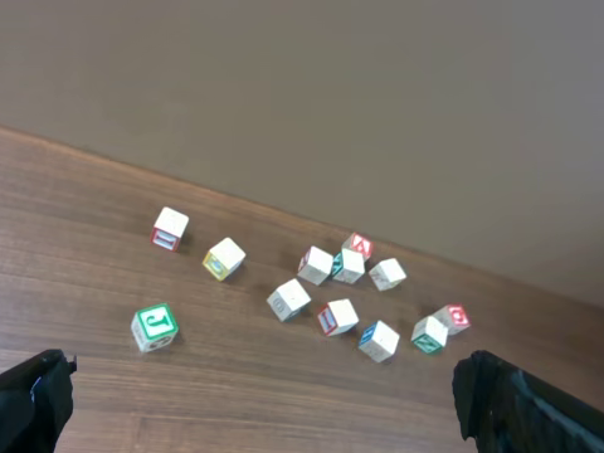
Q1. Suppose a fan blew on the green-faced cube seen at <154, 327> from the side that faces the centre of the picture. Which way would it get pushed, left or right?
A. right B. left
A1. B. left

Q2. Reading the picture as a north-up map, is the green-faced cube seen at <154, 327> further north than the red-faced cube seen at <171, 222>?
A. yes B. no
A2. B. no

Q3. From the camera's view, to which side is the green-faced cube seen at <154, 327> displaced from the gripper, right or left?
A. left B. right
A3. A. left

